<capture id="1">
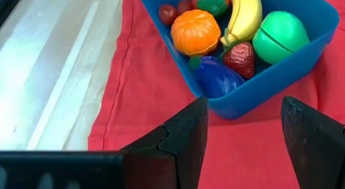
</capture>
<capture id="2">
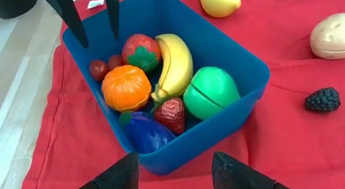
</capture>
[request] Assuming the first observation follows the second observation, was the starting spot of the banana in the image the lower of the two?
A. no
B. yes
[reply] B. yes
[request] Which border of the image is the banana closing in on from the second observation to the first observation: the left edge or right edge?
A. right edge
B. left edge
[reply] A. right edge
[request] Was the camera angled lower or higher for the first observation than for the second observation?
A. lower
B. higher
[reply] A. lower
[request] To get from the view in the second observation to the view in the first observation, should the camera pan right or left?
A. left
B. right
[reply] A. left
